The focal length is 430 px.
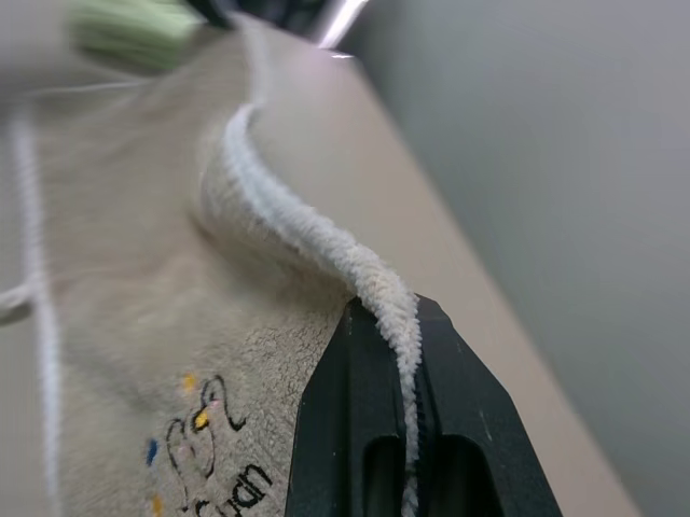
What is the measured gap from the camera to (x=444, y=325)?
75 millimetres

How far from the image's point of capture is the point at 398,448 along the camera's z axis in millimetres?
60

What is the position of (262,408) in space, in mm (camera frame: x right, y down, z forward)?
(-19, 37, 106)

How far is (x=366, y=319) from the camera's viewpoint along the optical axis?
0.07m

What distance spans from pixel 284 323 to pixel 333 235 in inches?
1.31

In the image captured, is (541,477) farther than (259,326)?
No

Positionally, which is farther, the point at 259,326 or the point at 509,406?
the point at 259,326

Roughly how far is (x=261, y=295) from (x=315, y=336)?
0.02 meters

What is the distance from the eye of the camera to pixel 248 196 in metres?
0.10

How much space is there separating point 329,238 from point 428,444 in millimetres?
42

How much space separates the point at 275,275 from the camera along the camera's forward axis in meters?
0.10

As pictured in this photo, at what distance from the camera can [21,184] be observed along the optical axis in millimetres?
295

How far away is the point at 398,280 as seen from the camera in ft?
0.26

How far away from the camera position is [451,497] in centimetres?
6.3

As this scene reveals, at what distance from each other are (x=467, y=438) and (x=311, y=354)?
2.08 inches

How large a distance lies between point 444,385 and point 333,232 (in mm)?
38

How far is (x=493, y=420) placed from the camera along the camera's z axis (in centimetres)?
6.2

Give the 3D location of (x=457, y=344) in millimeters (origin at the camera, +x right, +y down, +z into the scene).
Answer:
(20, 14, 72)

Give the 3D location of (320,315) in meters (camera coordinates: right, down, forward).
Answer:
(-0.005, 0.013, 0.101)
